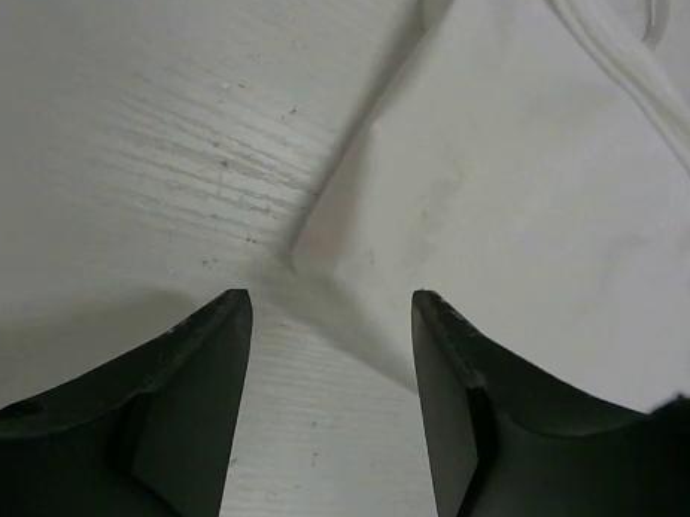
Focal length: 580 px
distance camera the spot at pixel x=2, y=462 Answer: 1.8 in
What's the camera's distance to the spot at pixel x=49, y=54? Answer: 5.7 in
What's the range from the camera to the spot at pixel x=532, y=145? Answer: 9.3 in
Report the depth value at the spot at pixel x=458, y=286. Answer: 8.7 in
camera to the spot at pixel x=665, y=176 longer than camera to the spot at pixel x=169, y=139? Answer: yep
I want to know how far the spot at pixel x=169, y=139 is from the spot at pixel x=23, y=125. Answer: 1.4 in
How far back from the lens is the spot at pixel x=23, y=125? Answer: 5.6 in
